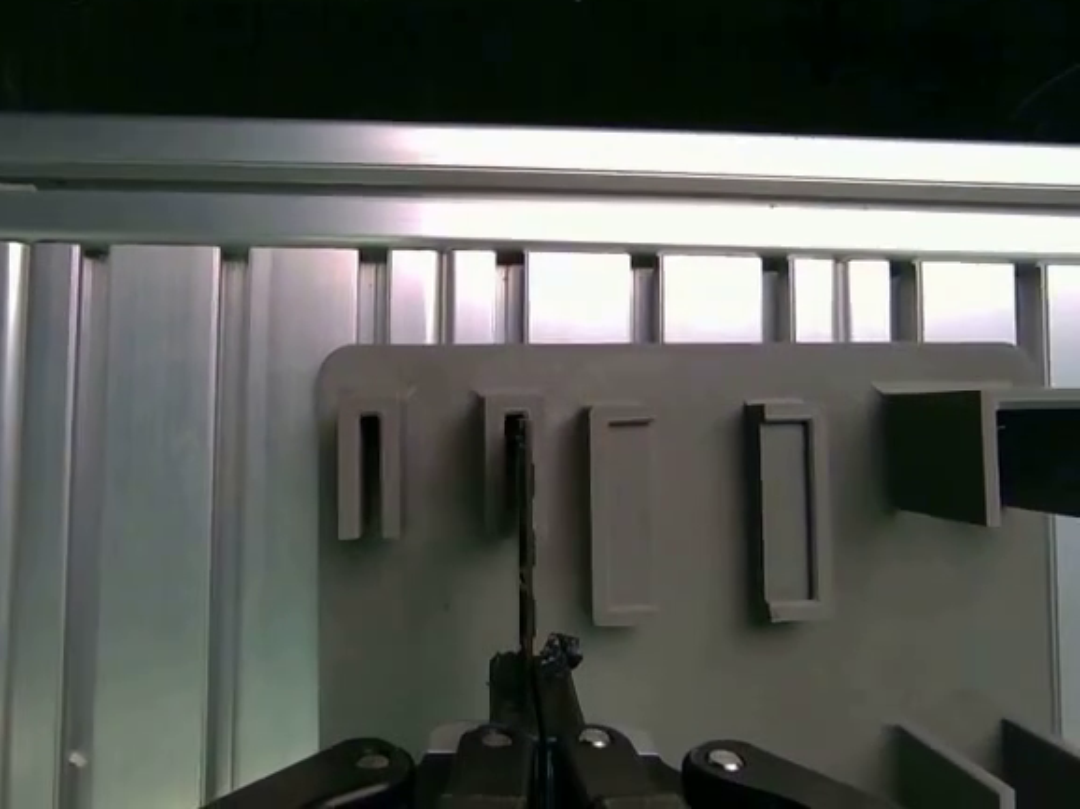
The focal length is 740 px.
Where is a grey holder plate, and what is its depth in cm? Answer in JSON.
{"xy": [750, 595], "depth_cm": 20.7}
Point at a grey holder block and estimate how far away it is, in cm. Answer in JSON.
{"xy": [787, 430], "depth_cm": 20.2}
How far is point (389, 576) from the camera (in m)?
0.20
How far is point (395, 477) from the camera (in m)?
0.18
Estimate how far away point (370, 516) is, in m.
0.19
